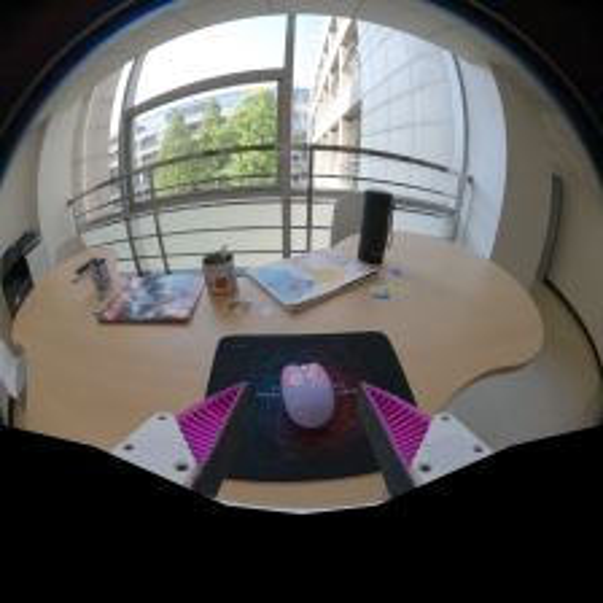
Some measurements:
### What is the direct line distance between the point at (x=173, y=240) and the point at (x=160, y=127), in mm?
It's about 1085 millimeters.

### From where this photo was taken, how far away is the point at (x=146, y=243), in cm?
Maybe 183.1 centimeters.

